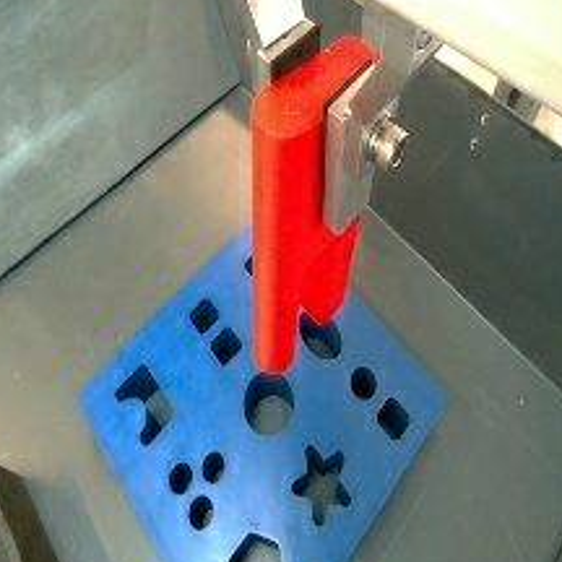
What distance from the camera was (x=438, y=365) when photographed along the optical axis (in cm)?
40.8

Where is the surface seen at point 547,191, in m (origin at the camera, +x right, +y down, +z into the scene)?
(0.228, -0.058, 0.336)

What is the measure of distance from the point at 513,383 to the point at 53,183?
1.744ft

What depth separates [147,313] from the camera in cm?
44.6

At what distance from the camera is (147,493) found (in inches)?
12.91

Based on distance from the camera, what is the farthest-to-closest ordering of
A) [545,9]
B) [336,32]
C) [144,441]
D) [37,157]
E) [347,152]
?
[37,157] > [336,32] > [144,441] > [347,152] > [545,9]

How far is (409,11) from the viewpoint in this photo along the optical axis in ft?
0.245

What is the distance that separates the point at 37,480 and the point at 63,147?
27.3cm

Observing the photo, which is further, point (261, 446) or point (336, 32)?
point (336, 32)

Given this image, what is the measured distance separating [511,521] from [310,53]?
0.362 m

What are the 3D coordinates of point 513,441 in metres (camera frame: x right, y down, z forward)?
(0.220, 0.113, 0.377)

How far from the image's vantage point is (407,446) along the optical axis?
1.090 ft

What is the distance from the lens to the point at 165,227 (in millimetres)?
491

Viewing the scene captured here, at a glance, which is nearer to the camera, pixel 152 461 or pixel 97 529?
pixel 152 461

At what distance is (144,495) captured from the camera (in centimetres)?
32.7

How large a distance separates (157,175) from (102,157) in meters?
0.066

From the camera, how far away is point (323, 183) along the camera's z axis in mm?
130
